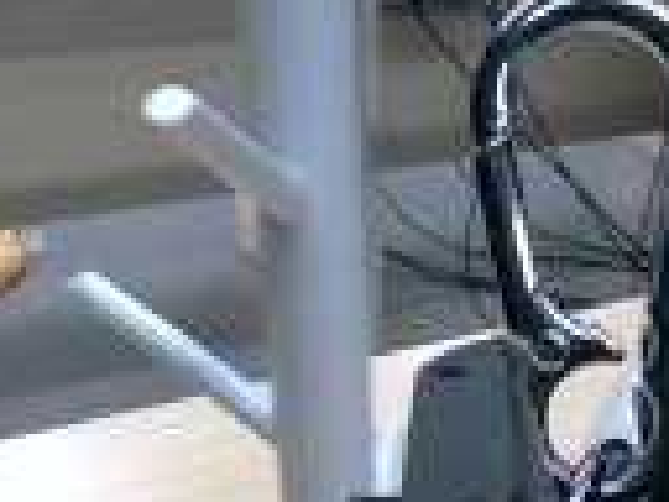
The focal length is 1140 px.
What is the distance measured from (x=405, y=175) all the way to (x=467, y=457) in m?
1.91

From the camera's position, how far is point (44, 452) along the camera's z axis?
486 mm

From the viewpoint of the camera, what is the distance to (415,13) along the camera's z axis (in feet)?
5.23

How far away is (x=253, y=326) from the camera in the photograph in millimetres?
2058

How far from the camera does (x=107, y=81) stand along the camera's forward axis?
4.982 ft

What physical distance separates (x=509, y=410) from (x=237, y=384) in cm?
14.9

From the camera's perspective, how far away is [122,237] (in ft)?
8.05

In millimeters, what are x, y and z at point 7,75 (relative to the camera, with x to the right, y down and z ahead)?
(-390, -210, 1479)

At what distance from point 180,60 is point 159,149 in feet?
0.40

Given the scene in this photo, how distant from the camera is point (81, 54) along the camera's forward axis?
1.50m

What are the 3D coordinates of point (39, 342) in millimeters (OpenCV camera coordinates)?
(-492, 160, 2011)

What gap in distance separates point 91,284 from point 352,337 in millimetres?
60

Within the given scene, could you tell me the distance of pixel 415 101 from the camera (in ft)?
5.43

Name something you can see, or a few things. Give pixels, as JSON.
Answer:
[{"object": "carabiner", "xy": [598, 175]}]

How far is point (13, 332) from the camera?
80.92 inches

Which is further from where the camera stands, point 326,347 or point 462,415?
point 326,347
